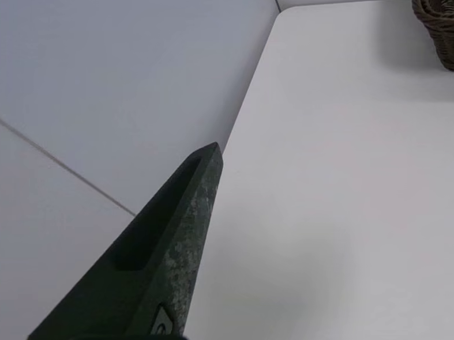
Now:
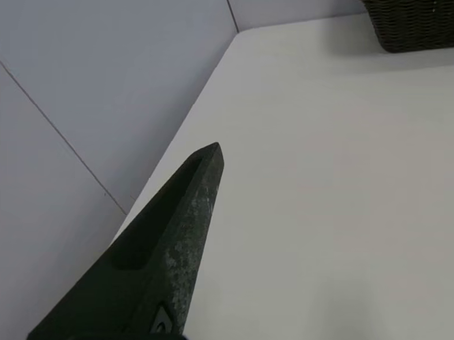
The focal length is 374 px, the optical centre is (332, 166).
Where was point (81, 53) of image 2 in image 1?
[128, 113]
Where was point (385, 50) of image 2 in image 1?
[446, 68]
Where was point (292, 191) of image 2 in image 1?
[338, 261]
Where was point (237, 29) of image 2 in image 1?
[279, 8]
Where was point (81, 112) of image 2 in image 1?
[133, 171]
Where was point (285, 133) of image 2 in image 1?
[332, 180]
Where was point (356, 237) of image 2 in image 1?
[399, 332]
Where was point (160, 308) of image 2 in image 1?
on the gripper
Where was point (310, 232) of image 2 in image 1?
[355, 318]
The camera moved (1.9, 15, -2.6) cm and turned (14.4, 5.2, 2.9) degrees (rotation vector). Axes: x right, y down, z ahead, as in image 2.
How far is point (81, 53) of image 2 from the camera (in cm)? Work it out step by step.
Match in image 1: (128, 113)
Lens distortion: small
With the camera's turn undone = (128, 113) rotated by (-14.4, -5.2, -2.9) degrees = (81, 219)
Shift in y = 219 − 53 = 166 px
Pixels from centre = 219 − 166 = 53 px
Depth = (focal length × move down − pixels from centre × move ahead) / shift = (374 × 15 − 53 × (-2.6)) / 166 = (5610 − (-137.8)) / 166 = 5747.8 / 166 = 34.6 cm
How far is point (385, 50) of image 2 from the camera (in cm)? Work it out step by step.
Match in image 1: (446, 68)
Lens distortion: small
With the camera's turn undone = (446, 68) rotated by (-14.4, -5.2, -2.9) degrees = (404, 161)
Shift in y = 161 − 50 = 111 px
Pixels from centre = 161 − 166 = -5 px
Depth = (focal length × move down − pixels from centre × move ahead) / shift = (374 × 15 − (-5) × (-2.6)) / 111 = (5610 − 13) / 111 = 5597 / 111 = 50.4 cm
